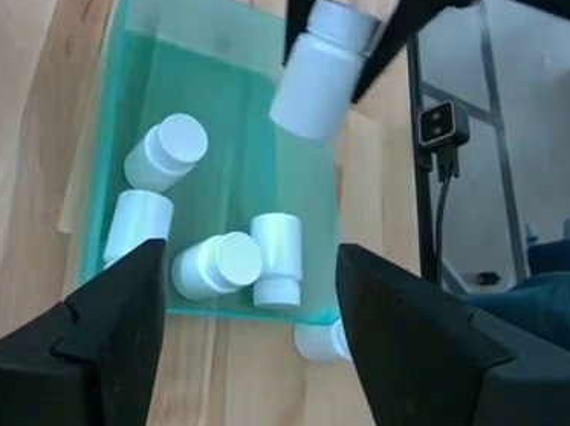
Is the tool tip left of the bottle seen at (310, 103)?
yes
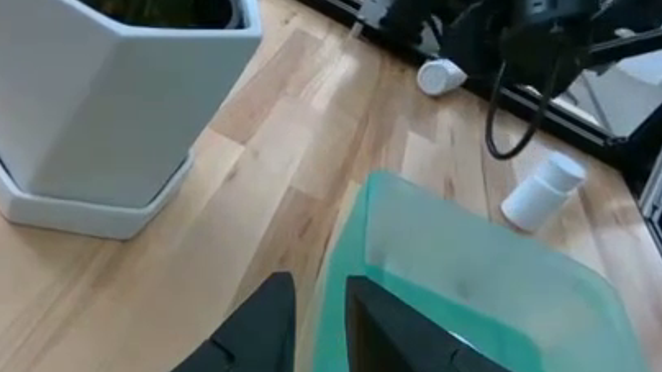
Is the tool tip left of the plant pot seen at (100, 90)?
no
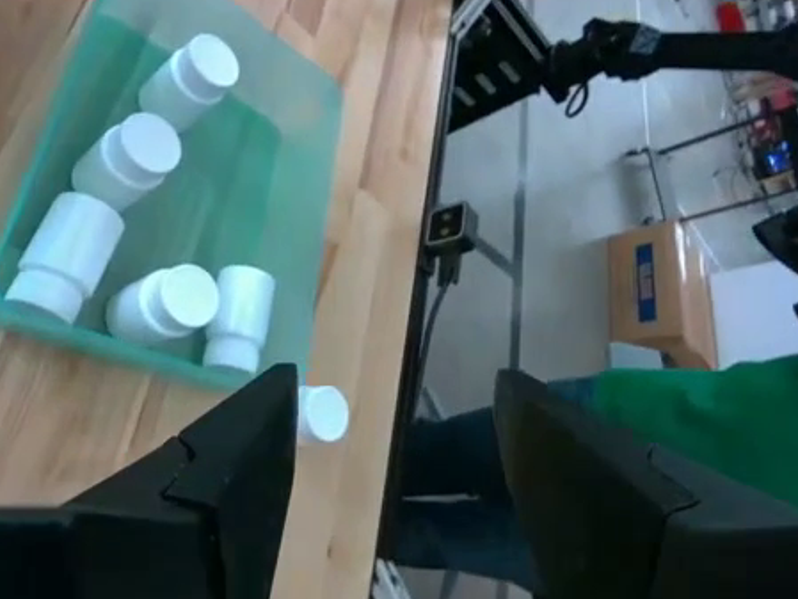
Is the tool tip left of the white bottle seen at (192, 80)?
no
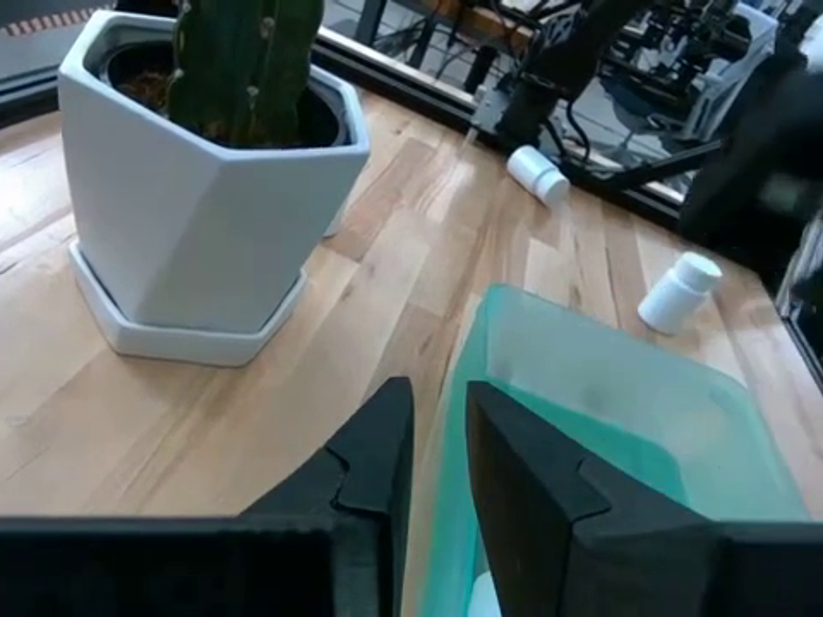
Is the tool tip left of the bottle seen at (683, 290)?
yes
